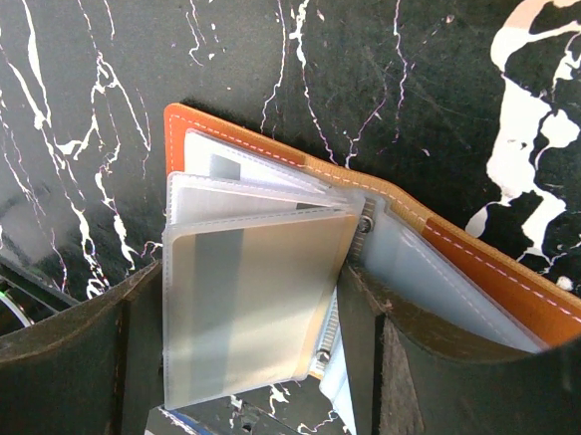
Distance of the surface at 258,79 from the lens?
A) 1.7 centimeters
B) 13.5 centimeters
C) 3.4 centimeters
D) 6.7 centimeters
B
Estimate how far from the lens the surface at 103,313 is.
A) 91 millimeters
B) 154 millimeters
A
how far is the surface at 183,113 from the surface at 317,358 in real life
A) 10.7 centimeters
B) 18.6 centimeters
A
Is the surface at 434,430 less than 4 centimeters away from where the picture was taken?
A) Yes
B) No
B
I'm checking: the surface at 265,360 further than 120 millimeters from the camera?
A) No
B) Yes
B
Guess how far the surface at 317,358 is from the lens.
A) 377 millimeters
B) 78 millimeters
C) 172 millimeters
C
